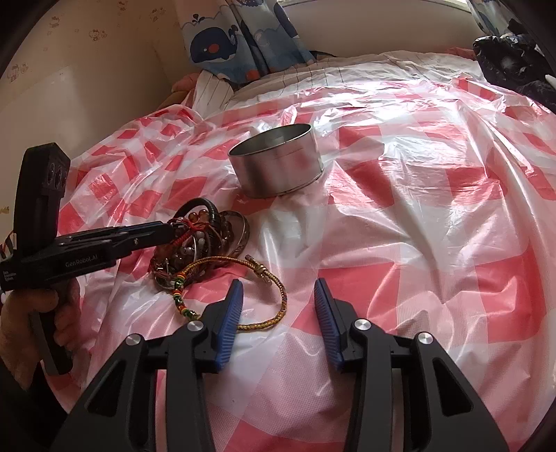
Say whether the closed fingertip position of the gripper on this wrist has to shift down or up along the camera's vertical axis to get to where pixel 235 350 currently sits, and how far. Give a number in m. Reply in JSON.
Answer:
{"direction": "down", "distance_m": 0.030}

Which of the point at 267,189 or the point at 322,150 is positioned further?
the point at 322,150

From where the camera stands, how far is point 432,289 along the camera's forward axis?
0.098 metres

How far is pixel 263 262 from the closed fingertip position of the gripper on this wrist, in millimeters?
36

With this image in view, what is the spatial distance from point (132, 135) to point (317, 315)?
2.052 ft

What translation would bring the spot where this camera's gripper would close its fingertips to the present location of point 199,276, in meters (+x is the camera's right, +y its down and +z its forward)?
(-0.066, -0.001, 0.036)

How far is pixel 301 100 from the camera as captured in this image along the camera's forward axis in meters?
0.442

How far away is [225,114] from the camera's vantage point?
534mm

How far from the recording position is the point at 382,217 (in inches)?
5.75

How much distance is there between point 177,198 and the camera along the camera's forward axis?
0.250m

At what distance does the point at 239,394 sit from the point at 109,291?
201 millimetres

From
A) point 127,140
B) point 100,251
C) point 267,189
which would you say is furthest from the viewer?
point 127,140

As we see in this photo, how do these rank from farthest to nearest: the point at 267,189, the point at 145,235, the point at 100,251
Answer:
1. the point at 267,189
2. the point at 145,235
3. the point at 100,251

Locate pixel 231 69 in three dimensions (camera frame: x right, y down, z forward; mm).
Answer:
(-214, -746, 750)

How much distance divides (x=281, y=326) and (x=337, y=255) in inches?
2.41

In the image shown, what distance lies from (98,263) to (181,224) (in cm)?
8.4

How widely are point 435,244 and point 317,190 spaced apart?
11.5cm

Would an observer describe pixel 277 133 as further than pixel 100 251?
Yes

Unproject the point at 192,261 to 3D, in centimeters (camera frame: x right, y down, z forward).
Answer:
(-7.3, 2.4, 16.9)

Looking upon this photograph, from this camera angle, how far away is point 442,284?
96 millimetres

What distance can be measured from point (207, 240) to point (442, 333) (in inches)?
7.09

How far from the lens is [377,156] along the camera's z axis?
0.184 meters

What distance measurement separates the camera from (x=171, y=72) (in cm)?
91.3

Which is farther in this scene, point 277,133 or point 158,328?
point 277,133

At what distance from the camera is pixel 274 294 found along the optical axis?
0.136 metres

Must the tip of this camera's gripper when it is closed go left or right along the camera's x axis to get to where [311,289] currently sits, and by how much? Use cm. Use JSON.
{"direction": "right", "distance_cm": 2.0}

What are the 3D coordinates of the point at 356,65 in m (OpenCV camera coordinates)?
(0.292, -0.638, 0.587)
